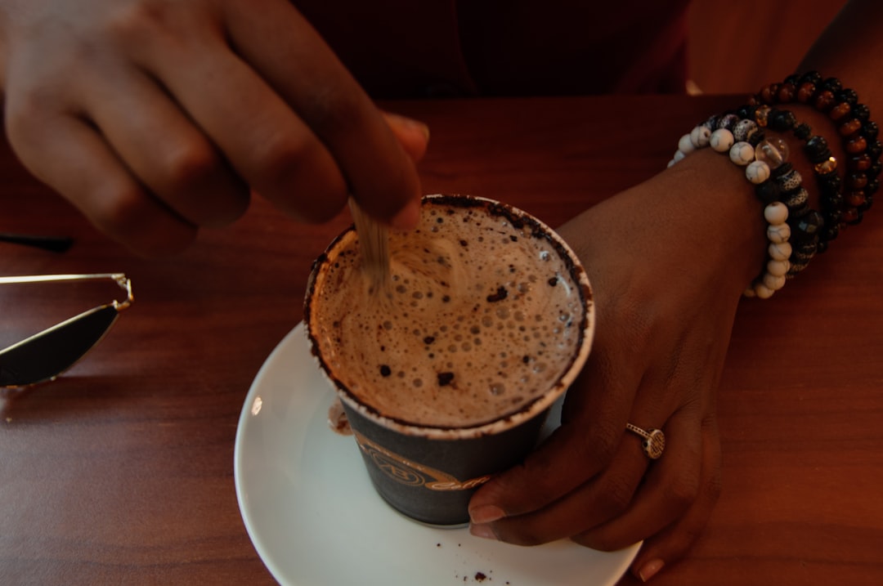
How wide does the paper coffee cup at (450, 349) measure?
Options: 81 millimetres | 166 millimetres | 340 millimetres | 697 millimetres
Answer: 81 millimetres
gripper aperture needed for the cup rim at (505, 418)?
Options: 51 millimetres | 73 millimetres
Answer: 73 millimetres
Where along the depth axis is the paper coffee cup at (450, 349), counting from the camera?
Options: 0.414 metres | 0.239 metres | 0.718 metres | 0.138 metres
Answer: 0.239 metres
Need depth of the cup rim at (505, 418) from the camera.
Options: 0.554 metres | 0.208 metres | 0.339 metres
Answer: 0.208 metres
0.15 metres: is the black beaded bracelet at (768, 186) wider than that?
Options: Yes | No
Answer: No
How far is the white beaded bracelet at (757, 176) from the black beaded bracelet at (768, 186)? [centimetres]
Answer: 0.5 centimetres
